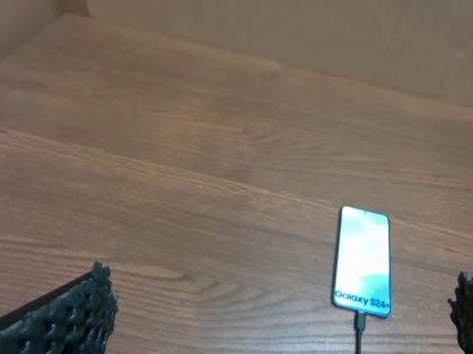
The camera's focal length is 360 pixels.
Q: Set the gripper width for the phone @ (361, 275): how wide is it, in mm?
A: 76 millimeters
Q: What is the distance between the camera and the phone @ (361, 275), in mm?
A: 476 millimeters
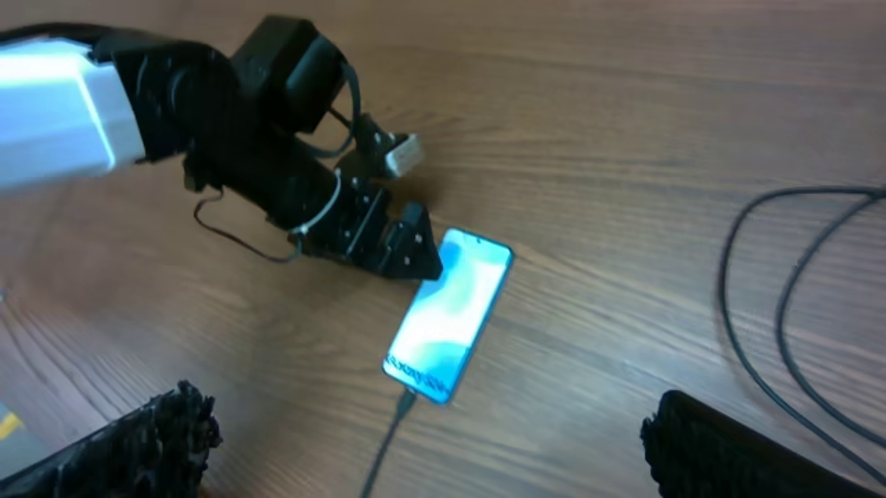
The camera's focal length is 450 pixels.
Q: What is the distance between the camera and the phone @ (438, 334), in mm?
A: 422 millimeters
